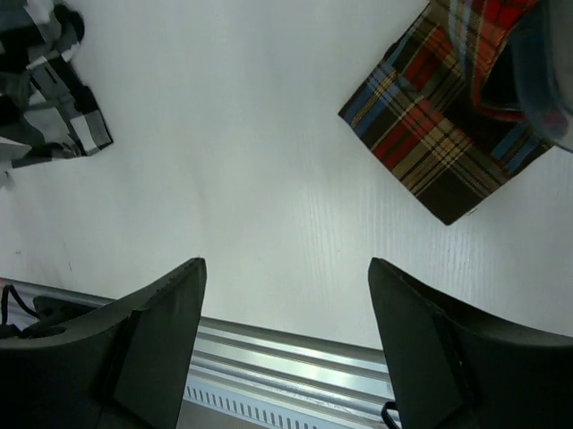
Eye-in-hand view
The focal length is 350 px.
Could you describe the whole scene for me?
The camera looks down on a pale, mostly bare surface with a red, blue and yellow plaid cloth at the upper right, partly behind a clear plastic object. A black, grey and white checked cloth lies at the upper left. Two black gripper fingers reach in from the bottom, over a silver metal rail that runs along the edge of the surface.
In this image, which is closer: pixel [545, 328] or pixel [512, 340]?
Looking at pixel [545, 328] and pixel [512, 340], what sits nearer the lens is pixel [512, 340].
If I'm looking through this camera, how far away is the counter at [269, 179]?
In this image, the depth of the counter at [269, 179] is roughly 33.2 centimeters.
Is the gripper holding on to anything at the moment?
No, its two dark fingers are apart with nothing between them.
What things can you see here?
I can see two checked cloths, part of a clear plastic object, a pale flat surface, a metal rail, some dark cable and two black gripper fingers.
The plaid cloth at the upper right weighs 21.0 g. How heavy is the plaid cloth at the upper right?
21.0 g
